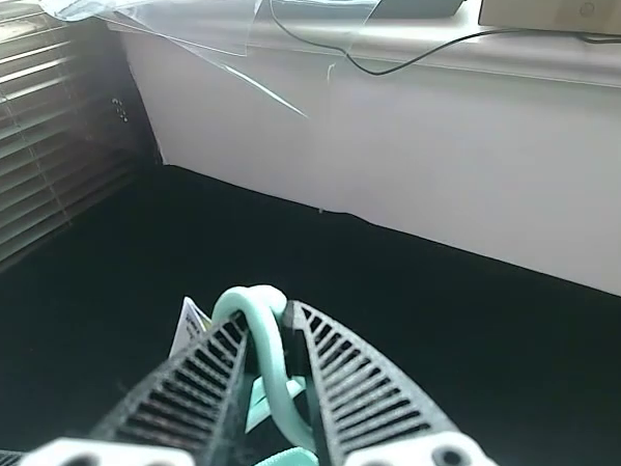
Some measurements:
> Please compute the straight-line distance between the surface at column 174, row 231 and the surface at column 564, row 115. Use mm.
About 461mm.
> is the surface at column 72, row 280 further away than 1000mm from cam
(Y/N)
N.
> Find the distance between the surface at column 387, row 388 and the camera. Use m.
About 0.096m.
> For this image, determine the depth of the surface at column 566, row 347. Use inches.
About 18.7in.
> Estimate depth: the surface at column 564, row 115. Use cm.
About 39.5cm.
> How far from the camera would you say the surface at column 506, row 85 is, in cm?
About 39.9cm.
